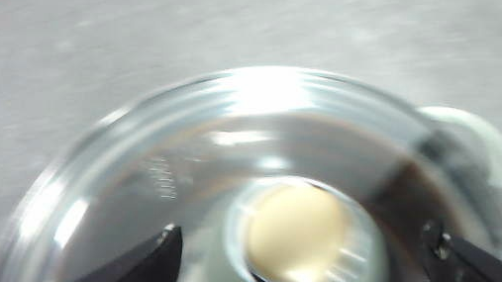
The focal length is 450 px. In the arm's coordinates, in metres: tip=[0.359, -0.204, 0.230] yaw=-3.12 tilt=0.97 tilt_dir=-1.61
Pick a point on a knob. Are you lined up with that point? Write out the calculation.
Knob: at (296, 266)
Where the gripper would land if lowered straight down: (298, 263)
Error right in the image: about 0.000 m
Error up in the image: about 0.000 m
Image right, in the arm's axes = (cos(yaw), sin(yaw)) = (cos(-3.12), sin(-3.12)) = (-1.000, -0.022)
Image up, in the arm's axes = (-sin(yaw), cos(yaw)) = (0.022, -1.000)
Move = error right * image right + error up * image up = 0.000 * (-1.000, -0.022) + 0.000 * (0.022, -1.000) = (0.000, 0.000) m
Target = tip + move = (0.359, -0.204) + (0.000, 0.000) = (0.359, -0.204) m
Length of the move = sqrt(0.000^2 + 0.000^2) = 0.000 m
Lined up (within 0.02 m)? 0.000 < 0.02, so yes
